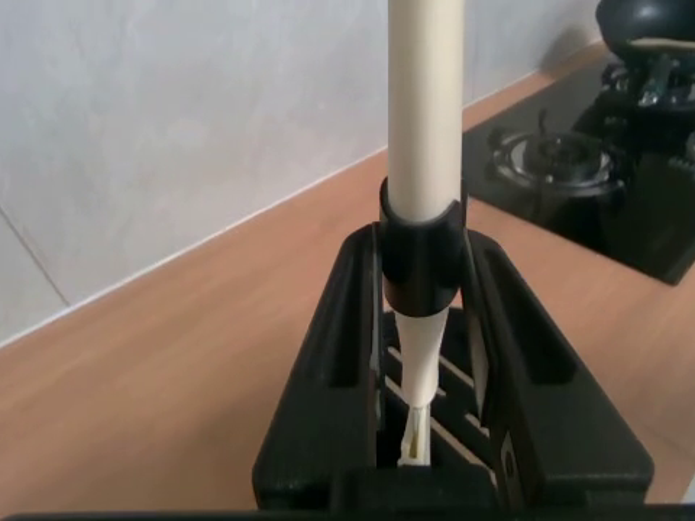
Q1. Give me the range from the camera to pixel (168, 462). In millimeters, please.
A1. 402 mm

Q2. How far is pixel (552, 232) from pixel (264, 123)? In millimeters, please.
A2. 399 mm

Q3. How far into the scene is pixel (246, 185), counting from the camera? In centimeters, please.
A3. 66.4 cm

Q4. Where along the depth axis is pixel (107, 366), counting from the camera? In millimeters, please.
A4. 488 mm

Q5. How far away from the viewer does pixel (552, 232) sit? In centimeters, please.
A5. 56.8 cm

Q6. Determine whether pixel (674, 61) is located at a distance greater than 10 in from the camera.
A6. yep

